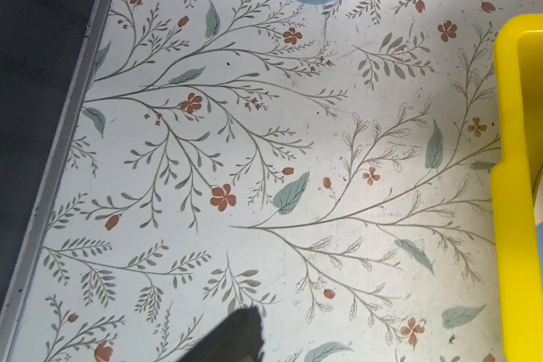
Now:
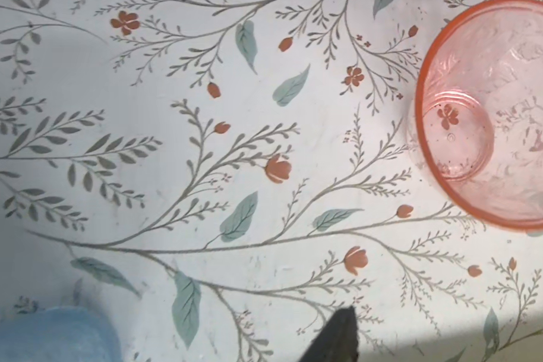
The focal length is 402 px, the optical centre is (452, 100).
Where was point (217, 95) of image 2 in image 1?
out of view
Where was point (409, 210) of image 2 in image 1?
out of view
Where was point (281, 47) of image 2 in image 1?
out of view
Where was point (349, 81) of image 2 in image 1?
out of view
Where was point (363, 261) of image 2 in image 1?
out of view
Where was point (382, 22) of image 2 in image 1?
out of view
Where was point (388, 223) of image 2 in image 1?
out of view
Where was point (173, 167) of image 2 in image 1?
out of view
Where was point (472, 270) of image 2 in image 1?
out of view
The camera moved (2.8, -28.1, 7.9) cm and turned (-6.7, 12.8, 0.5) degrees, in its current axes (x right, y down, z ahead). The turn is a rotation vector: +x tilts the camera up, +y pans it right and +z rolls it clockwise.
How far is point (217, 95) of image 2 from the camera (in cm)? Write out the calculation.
Match in image 1: out of view, so can't triangulate
Estimated depth ≈ 25.7 cm
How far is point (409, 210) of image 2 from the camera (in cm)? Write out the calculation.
Match in image 1: out of view, so can't triangulate
Estimated depth ≈ 27.2 cm
